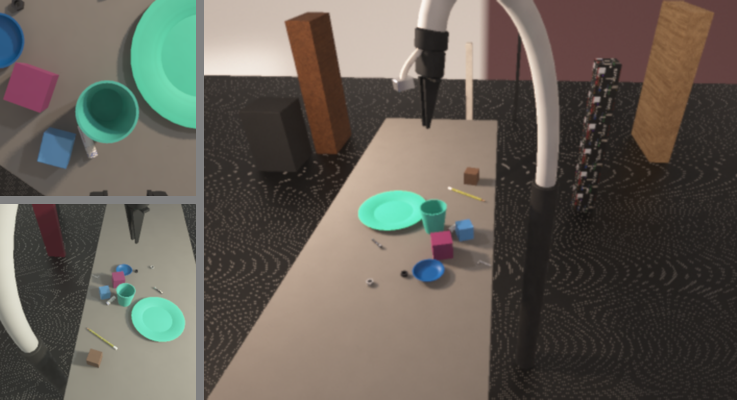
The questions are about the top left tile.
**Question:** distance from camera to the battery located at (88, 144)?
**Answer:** About 40.5 cm.

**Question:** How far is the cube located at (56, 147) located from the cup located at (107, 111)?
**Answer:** About 8.8 cm.

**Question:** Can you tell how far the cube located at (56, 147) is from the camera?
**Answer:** About 38.0 cm.

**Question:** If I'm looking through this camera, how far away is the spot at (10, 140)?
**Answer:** About 42.2 cm.

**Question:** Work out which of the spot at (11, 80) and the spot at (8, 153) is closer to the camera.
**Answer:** The spot at (11, 80).

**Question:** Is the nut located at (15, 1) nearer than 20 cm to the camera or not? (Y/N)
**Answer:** N.

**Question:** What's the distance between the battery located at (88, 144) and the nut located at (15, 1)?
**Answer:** About 23.0 cm.

